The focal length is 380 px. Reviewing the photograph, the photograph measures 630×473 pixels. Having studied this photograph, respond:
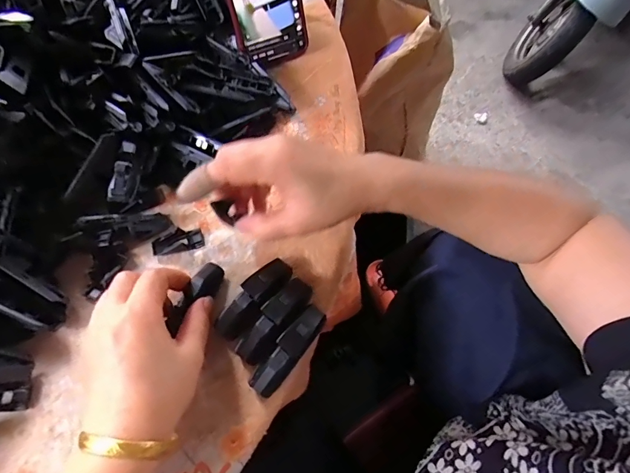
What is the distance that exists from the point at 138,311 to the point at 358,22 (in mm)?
715

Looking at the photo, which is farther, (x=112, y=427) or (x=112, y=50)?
(x=112, y=50)

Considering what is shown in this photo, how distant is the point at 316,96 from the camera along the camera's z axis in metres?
0.41

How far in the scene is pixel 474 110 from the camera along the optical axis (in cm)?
119.4

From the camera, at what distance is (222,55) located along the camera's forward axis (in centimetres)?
39.0

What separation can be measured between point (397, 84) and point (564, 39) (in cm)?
43.3

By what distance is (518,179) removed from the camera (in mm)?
1157

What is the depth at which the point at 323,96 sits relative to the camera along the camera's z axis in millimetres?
405

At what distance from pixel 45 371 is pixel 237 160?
8.27 inches

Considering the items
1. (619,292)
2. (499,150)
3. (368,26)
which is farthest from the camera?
(499,150)

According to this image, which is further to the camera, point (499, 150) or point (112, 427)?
point (499, 150)

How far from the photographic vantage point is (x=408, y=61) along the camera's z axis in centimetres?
67.5

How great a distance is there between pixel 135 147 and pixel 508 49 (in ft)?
3.72

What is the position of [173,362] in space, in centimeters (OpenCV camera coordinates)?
(-8.6, 7.7, 23.4)

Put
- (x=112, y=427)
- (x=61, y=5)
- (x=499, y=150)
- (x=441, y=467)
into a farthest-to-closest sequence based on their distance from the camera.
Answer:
(x=499, y=150), (x=61, y=5), (x=441, y=467), (x=112, y=427)

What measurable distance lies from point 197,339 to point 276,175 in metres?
0.12

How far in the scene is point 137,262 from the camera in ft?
1.05

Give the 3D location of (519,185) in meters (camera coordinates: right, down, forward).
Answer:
(0.601, -0.150, 1.131)

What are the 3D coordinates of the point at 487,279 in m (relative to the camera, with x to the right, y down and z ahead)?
(0.166, 0.042, 0.370)

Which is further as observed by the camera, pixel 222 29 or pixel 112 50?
pixel 222 29

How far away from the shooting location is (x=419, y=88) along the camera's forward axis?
0.77 metres

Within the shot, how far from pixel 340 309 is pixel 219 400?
16.7cm

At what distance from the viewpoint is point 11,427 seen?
0.27m
